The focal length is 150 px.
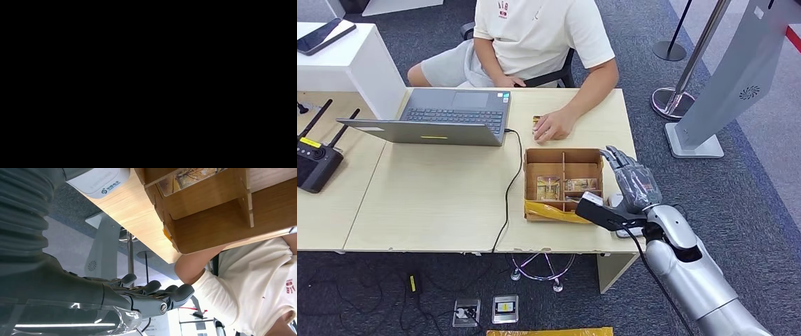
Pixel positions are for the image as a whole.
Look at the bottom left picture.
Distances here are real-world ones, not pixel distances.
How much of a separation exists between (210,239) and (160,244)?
0.29 m

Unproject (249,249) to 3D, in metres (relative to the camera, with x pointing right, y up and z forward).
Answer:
(0.475, 0.020, 0.700)

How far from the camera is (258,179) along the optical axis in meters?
0.19

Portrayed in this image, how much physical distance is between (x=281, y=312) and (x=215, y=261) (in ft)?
1.09

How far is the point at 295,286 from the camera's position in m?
0.68

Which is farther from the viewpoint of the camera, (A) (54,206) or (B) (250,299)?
(A) (54,206)

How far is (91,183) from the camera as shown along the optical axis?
231 millimetres

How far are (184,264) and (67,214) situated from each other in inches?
56.31

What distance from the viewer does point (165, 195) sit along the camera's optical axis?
0.22 meters

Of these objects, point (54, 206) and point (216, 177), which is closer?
point (216, 177)

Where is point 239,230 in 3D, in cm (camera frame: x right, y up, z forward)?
(12.0, 3.1, 19.7)

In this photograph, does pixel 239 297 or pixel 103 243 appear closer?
pixel 239 297

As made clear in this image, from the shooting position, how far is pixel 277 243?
676mm

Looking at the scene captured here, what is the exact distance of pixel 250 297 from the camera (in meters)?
0.62

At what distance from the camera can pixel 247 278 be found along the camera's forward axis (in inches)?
25.31

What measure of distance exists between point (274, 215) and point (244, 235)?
41 mm

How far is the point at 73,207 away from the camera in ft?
4.73

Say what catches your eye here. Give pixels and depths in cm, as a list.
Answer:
- box (210, 214): 22.5 cm
- reader (95, 178): 22.5 cm
